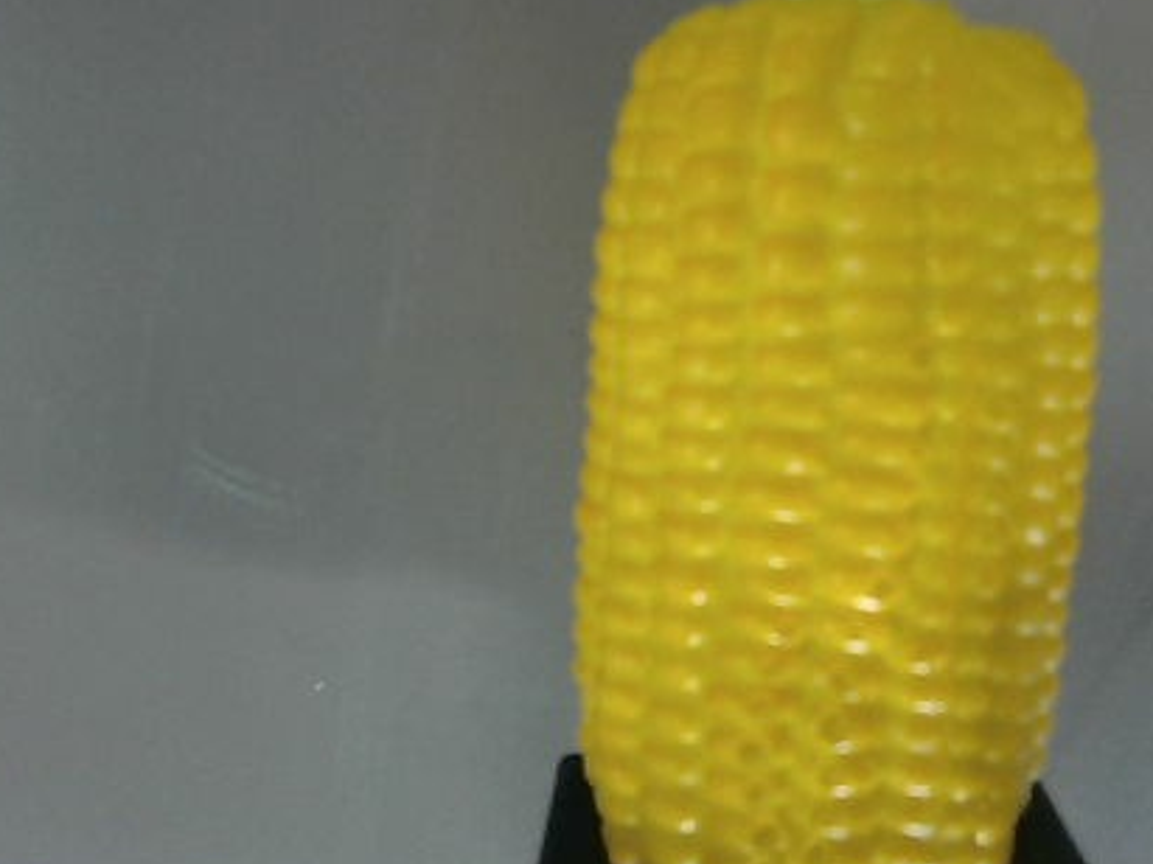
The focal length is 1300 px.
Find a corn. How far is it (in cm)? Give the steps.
Pixel: (843, 329)
Edge pixels: (582, 497), (1075, 533)
Size in pixels = sqrt((1075 - 582)^2 + (533 - 497)^2) = 494 px
True size: about 4.8 cm
Distance from the camera = focal length * true size / size in pixels = 1300 * 4.8 / 494 = 12.6 cm
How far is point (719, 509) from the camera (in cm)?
12.0
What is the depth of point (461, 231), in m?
0.198
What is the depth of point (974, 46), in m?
0.123
